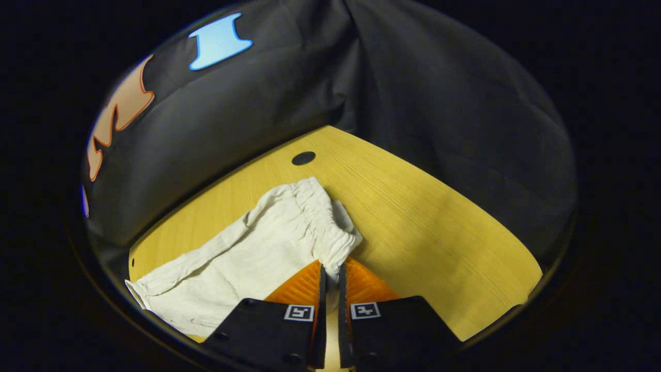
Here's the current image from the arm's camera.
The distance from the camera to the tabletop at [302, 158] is 348 millimetres.
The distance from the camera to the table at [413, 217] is 183 millimetres.
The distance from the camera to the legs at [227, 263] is 155 millimetres.
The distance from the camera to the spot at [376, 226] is 187 millimetres.
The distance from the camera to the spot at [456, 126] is 395 millimetres.
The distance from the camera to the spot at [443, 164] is 495 millimetres.
